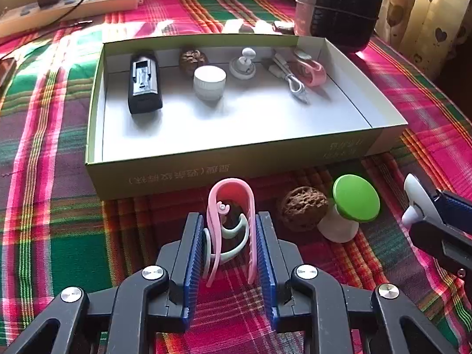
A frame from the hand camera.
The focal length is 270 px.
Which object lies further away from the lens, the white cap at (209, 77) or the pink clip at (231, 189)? The white cap
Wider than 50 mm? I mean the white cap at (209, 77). No
